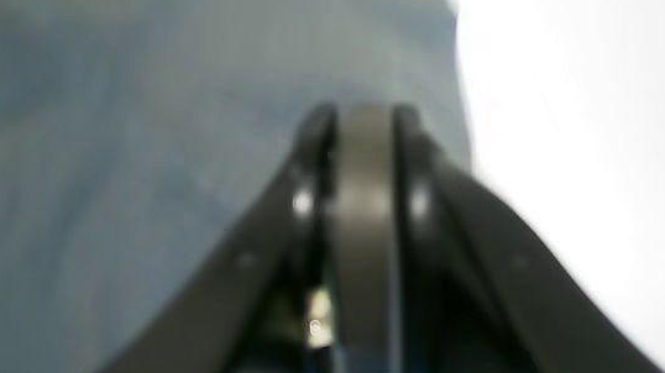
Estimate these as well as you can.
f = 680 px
From this vantage point, how far off is the point at 449,299?
[A] 3.4 in
[B] 0.7 in
[C] 1.6 in
[D] 0.3 in
-> A
Report the depth value at the point at 503,78.
[A] 2.3 in
[B] 23.0 in
[C] 10.6 in
[D] 4.9 in
-> C
At what distance from the camera does the point at 512,73 appear?
[A] 10.7 in
[B] 21.5 in
[C] 5.3 in
[D] 2.6 in
-> A
Is the point at 653,40 further away from the camera than the point at 48,73?
[A] Yes
[B] No
-> A
What's the camera's distance to the point at 398,87?
[A] 9.6 in
[B] 5.3 in
[C] 2.9 in
[D] 17.5 in
-> A
I'd like to know the distance between the point at 398,87 and the point at 653,40.
[A] 12.2 in
[B] 6.2 in
[C] 24.1 in
-> B
